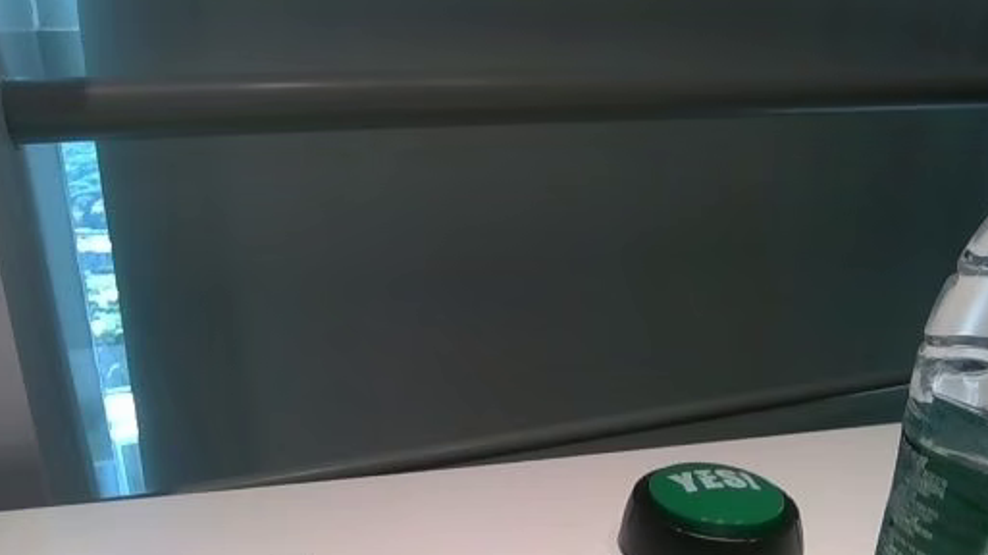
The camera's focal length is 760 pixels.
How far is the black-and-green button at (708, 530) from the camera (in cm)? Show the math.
Actual span ≈ 8.0 cm
Edges: (621, 530), (800, 530)
Span in pixels = 800 − 621 = 179 px
Depth = focal length × actual span / span in pixels = 760 × 8.0 / 179 = 34.0 cm
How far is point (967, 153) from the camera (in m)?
0.978
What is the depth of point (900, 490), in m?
0.228
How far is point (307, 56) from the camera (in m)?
0.765
